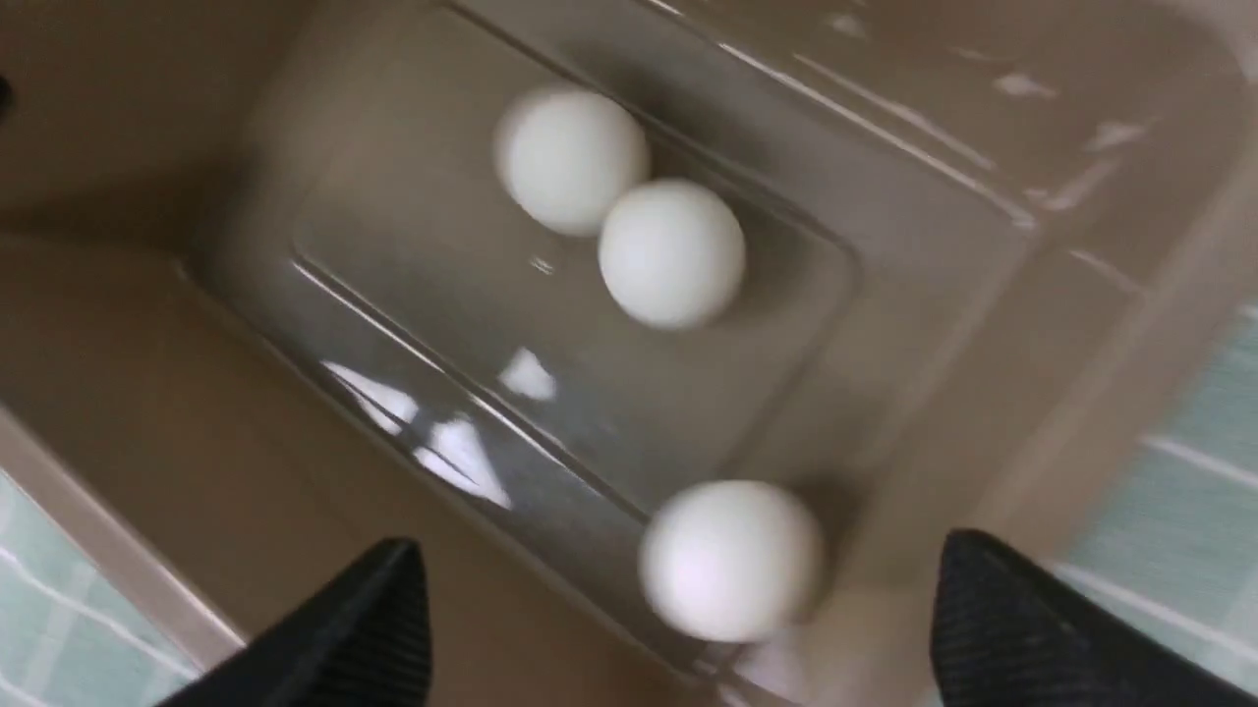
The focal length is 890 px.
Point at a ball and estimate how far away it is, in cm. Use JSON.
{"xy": [731, 558], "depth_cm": 22.7}
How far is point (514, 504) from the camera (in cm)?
28.7
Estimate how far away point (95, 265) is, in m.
0.299
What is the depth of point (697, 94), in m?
0.278
